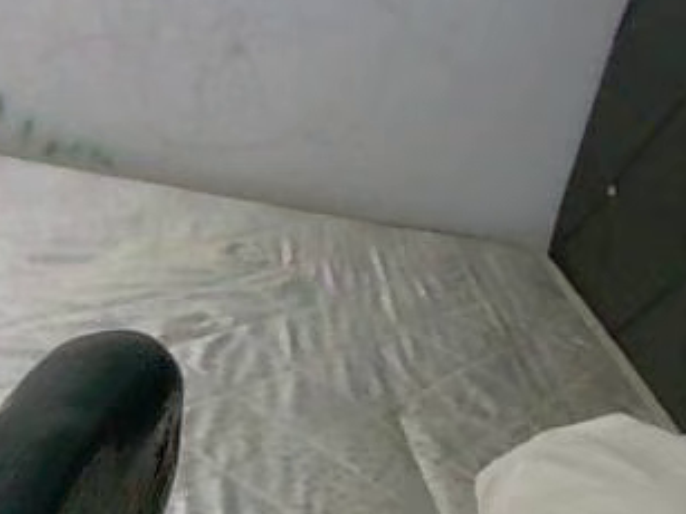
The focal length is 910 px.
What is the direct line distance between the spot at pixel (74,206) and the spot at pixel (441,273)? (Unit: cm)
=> approx. 46.4 centimetres
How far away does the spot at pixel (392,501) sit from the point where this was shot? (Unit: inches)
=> approx. 28.8 inches
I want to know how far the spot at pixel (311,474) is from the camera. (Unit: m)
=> approx. 0.743 metres
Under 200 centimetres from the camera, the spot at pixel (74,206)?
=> yes
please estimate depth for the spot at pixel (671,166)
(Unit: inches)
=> approx. 41.0 inches
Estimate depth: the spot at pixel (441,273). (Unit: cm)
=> approx. 118.9 centimetres
